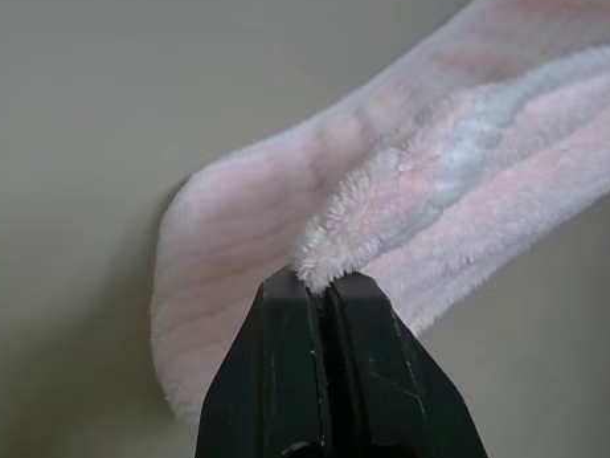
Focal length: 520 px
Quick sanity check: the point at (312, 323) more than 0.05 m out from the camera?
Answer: Yes.
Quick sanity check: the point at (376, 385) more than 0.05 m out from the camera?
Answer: Yes.
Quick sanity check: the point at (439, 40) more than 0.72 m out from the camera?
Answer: No.
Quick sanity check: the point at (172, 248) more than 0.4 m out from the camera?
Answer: No.
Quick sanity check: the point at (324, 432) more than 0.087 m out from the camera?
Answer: No.
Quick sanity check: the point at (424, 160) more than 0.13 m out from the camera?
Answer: No.
